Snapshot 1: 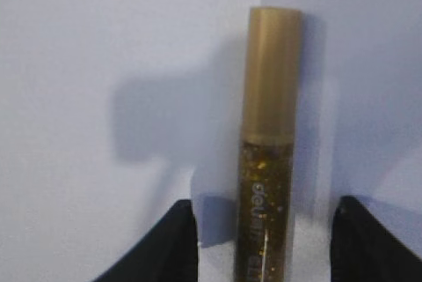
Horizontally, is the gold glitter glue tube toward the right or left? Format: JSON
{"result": "right"}
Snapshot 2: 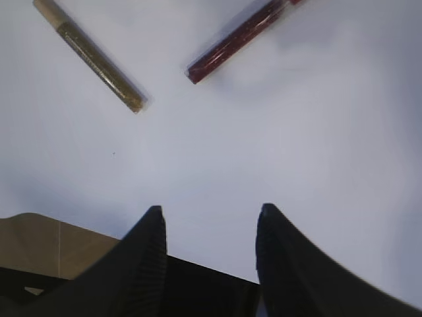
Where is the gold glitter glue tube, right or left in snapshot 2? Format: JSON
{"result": "left"}
